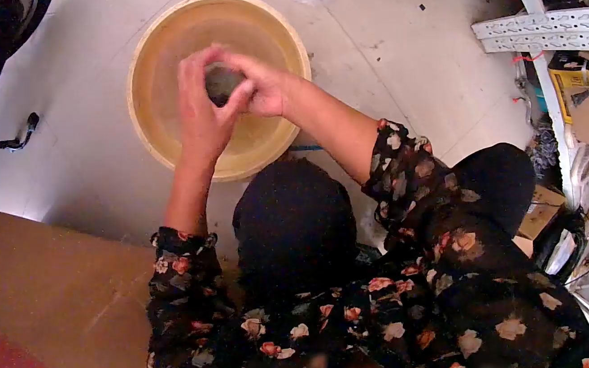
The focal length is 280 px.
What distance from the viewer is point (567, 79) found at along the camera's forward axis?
397mm

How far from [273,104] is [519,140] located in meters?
0.935

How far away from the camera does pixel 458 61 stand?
643 mm

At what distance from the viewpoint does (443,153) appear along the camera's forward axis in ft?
2.435

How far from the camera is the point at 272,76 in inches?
13.15

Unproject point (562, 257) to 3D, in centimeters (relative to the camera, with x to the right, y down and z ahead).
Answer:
(92.0, 30.0, 59.7)

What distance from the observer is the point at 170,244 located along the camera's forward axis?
13.35 inches

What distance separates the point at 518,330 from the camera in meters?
0.124

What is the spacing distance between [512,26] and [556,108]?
0.893 feet

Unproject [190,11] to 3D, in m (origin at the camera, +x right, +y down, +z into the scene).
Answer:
(-0.207, -0.318, 0.422)

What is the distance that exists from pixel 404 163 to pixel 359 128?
7.2 cm

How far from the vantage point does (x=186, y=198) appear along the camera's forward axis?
329 millimetres

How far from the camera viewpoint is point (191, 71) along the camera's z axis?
29.8 centimetres

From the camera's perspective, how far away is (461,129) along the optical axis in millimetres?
720

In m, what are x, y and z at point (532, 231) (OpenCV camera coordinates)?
(0.778, 0.187, 0.655)

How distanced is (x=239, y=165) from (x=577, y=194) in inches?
45.11
